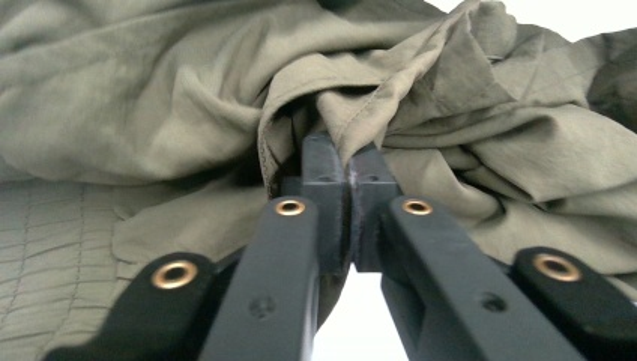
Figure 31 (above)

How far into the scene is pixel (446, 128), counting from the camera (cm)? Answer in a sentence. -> The depth is 13.2 centimetres.
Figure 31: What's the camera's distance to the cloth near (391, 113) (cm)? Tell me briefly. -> Looks like 10.8 centimetres.
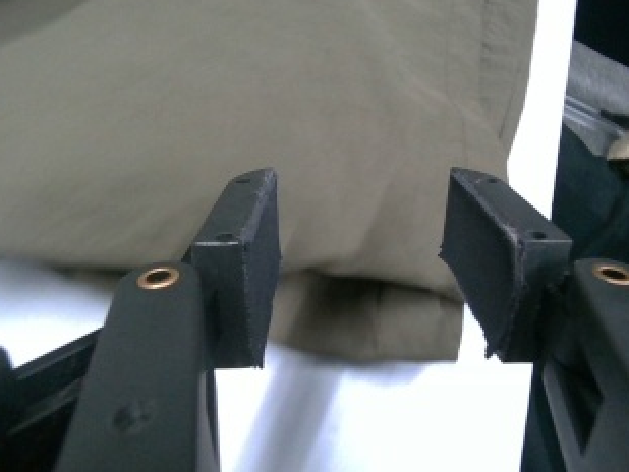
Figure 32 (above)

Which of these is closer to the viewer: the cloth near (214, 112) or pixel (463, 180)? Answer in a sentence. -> Pixel (463, 180) is closest.
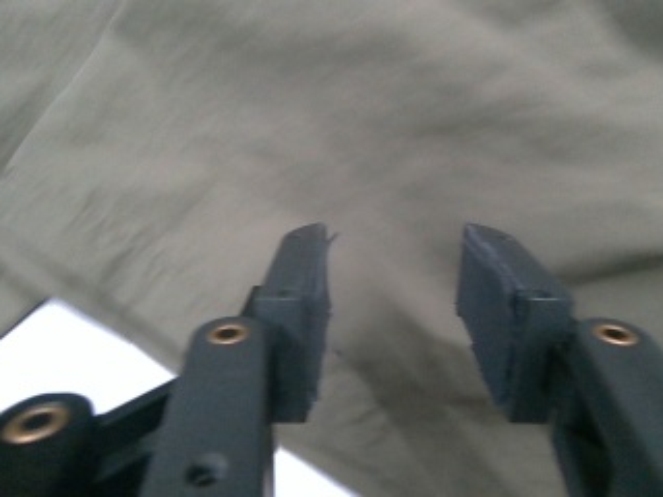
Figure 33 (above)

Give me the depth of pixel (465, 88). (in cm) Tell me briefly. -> About 16.9 centimetres from the camera.
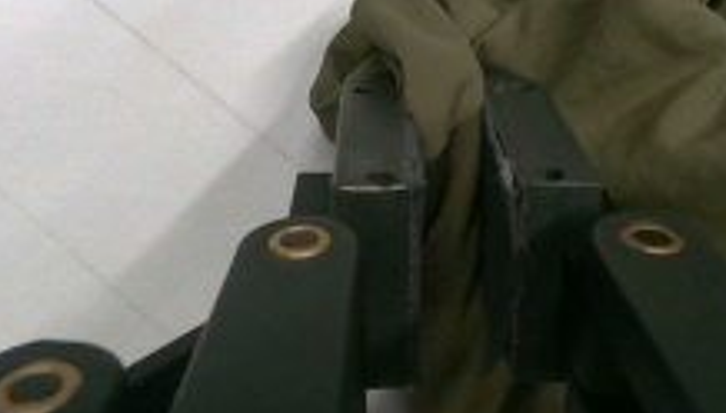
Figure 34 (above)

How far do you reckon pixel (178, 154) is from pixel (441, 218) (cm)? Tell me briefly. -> Close to 4.2 centimetres.
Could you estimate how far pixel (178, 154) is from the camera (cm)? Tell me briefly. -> 11.2 centimetres or so.
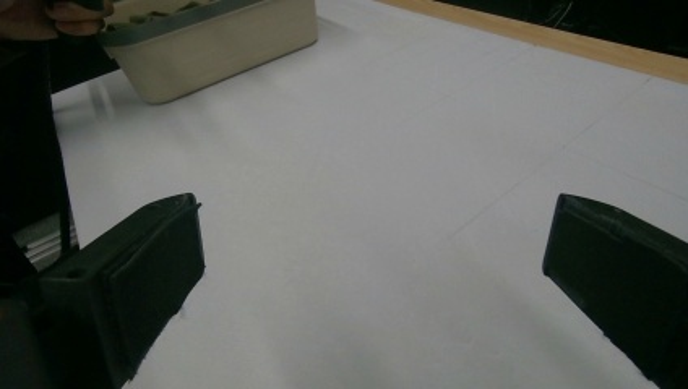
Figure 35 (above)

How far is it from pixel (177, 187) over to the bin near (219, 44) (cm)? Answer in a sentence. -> The distance is about 20.3 centimetres.
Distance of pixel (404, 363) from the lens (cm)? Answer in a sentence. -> It's 18.3 centimetres away.
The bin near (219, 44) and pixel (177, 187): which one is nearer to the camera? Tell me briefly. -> Pixel (177, 187), by the look of it.
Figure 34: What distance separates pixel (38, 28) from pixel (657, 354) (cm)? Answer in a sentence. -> They're about 10.2 centimetres apart.
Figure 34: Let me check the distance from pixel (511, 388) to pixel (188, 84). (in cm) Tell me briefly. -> Estimated: 6.7 centimetres.
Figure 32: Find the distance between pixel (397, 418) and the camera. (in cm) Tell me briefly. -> Estimated at 12.9 centimetres.
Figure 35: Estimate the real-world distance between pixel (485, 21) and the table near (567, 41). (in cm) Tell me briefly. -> About 11.9 centimetres.
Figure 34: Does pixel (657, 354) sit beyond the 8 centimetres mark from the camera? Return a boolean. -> false
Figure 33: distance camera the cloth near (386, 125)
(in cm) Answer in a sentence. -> I'd say 17.3 centimetres.
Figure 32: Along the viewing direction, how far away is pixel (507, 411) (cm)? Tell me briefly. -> 13.6 centimetres from the camera.
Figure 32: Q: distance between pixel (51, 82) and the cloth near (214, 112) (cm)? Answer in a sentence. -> The distance is about 5.4 centimetres.
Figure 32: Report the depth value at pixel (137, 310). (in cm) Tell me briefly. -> Roughly 6.7 centimetres from the viewpoint.
